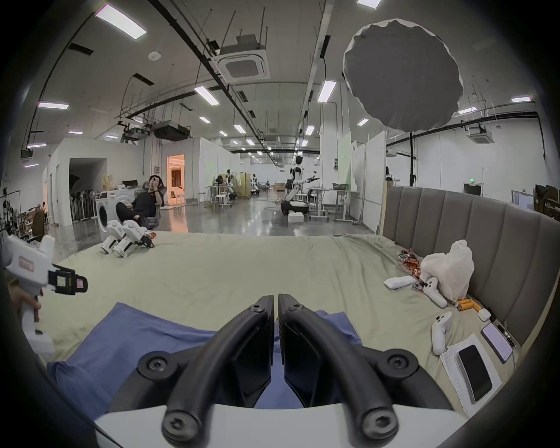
The spot at pixel (390, 109) and the spot at pixel (294, 194): which is further from the camera?

The spot at pixel (294, 194).

Tell me the distance between the camera and the spot at pixel (256, 365). (Unit: centimetres)

7 centimetres.

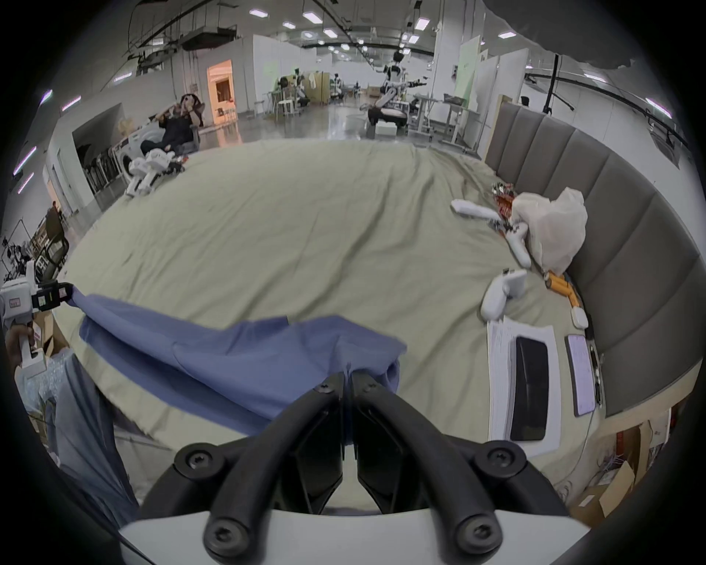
The spot at pixel (375, 284) and the spot at pixel (203, 132): which is further from the camera?

The spot at pixel (203, 132).

Tell me the distance between the camera and the spot at pixel (396, 419). (Unit: centimetres)

6 centimetres.

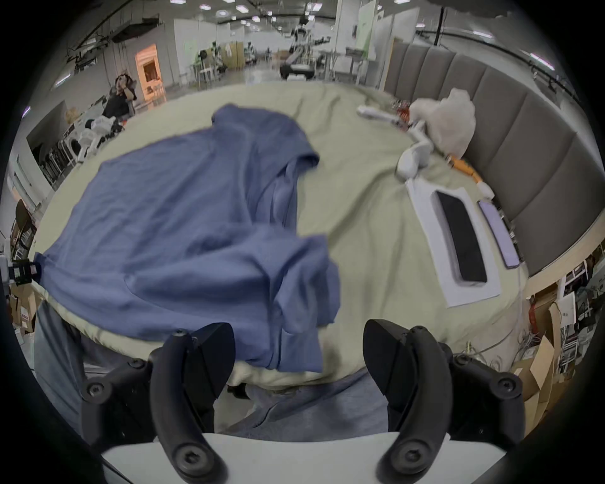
The spot at pixel (301, 224) and the spot at pixel (426, 118): which is further from the camera?

The spot at pixel (426, 118).

Tell me the distance between the camera and the spot at pixel (374, 304). (Unit: centimetres)

16 centimetres.

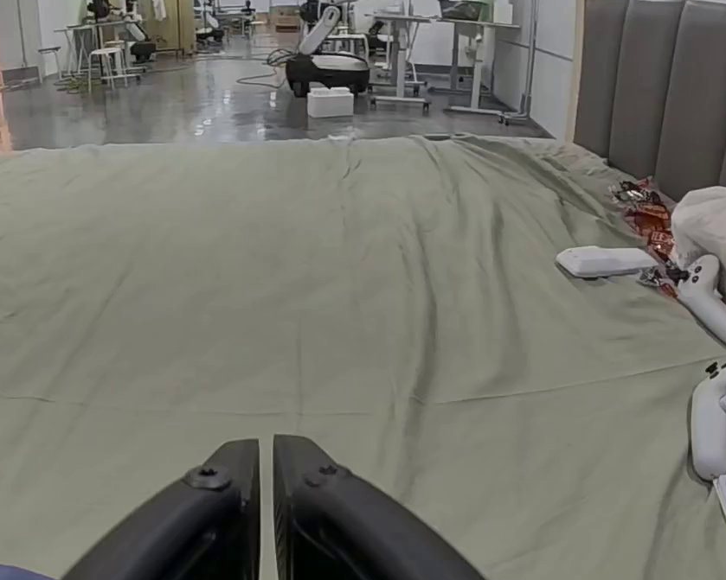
The spot at pixel (292, 239) and the spot at pixel (448, 360): which is further from the camera?

The spot at pixel (292, 239).

Tell me the distance between the camera and the spot at pixel (215, 327). (Unit: centimetres)

45 centimetres.

